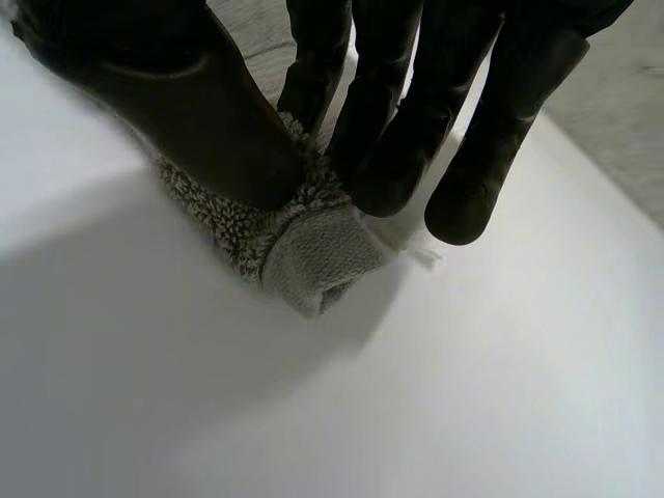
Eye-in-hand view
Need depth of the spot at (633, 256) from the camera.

38 cm

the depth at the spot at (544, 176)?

38 cm

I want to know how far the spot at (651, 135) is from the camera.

50 cm

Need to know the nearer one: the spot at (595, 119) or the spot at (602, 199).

the spot at (602, 199)

